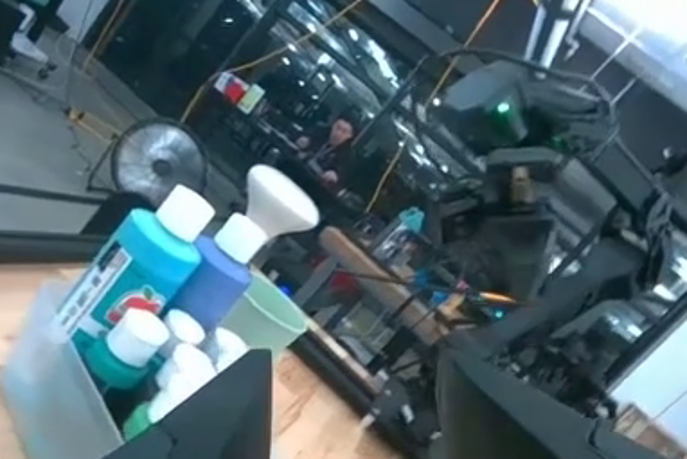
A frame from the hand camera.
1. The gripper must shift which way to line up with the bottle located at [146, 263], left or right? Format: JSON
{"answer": "left"}
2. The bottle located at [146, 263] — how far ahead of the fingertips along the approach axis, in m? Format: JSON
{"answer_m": 0.209}
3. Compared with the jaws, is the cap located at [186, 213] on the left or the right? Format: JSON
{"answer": "left"}
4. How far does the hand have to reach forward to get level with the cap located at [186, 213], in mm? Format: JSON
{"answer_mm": 227}
